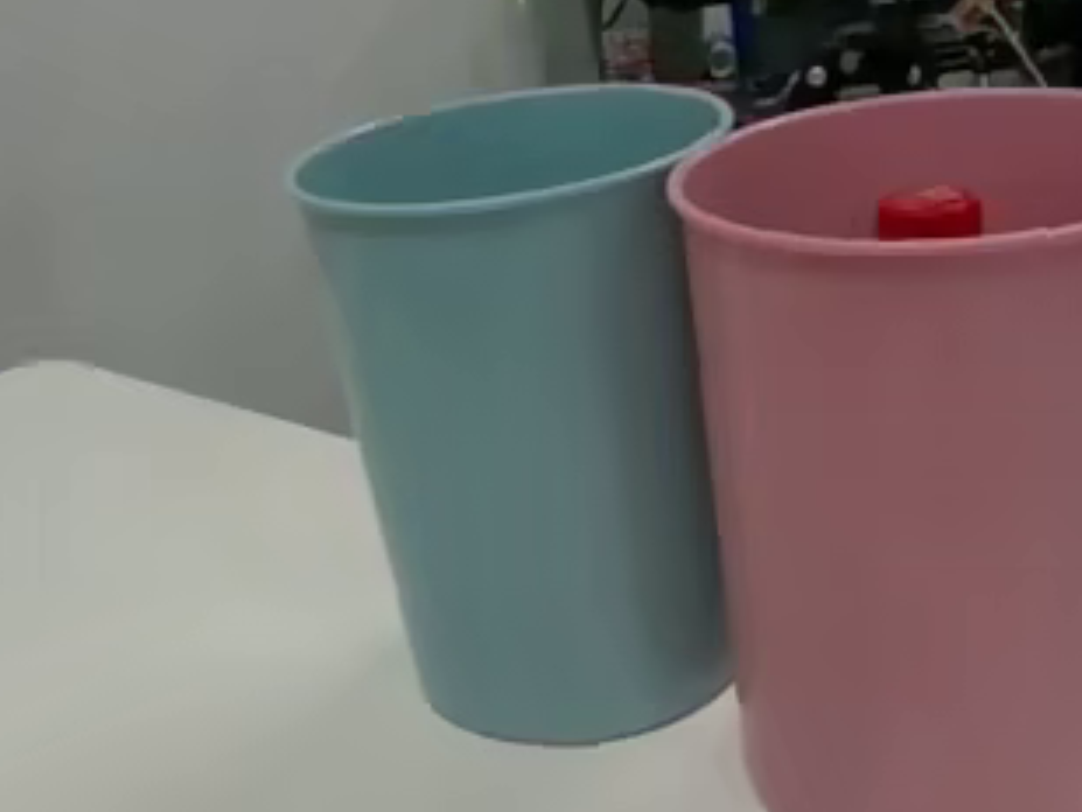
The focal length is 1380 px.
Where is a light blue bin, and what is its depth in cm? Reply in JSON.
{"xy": [519, 369], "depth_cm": 46.0}
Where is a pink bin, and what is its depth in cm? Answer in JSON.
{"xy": [950, 540], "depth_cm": 39.0}
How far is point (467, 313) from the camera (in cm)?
45.1
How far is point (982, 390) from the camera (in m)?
0.364
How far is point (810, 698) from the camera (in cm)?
44.6
